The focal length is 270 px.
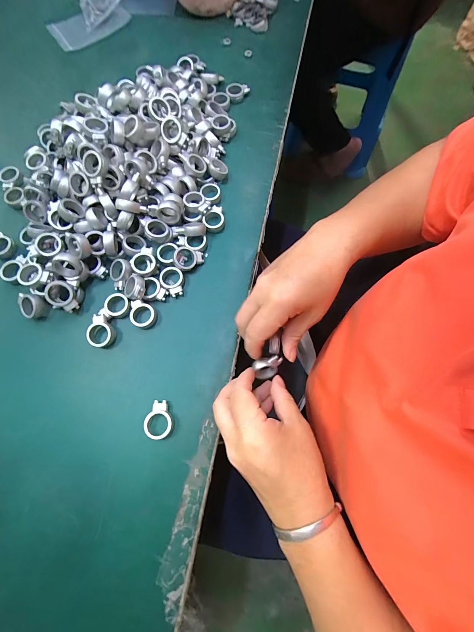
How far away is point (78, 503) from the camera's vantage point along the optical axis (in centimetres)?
24.5

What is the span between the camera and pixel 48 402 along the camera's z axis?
268 millimetres

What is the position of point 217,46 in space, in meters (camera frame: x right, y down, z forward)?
(-0.030, -0.423, 0.425)

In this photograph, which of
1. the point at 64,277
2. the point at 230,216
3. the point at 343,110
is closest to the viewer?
the point at 64,277

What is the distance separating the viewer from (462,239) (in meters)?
0.170

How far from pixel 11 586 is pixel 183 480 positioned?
6.41 inches

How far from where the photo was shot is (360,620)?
177mm

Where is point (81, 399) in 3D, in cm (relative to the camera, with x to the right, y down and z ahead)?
(-15.6, 8.3, 27.1)

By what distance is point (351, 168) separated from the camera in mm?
1082

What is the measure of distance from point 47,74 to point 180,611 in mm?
702

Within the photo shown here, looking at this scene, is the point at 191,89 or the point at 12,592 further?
the point at 191,89

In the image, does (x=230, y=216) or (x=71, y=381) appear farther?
(x=230, y=216)

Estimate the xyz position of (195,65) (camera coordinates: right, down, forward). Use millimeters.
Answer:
(-62, -381, 412)

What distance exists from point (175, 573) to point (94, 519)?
8.4 cm

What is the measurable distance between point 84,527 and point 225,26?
2.328 feet

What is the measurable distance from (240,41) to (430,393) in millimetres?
578

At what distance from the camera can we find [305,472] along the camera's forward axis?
19.7 centimetres

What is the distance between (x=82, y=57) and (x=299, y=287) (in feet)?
1.722

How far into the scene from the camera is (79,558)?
0.234 meters

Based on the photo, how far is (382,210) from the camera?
0.827ft

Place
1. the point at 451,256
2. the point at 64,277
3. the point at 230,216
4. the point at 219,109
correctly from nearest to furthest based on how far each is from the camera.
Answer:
1. the point at 451,256
2. the point at 64,277
3. the point at 230,216
4. the point at 219,109

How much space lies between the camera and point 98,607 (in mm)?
224
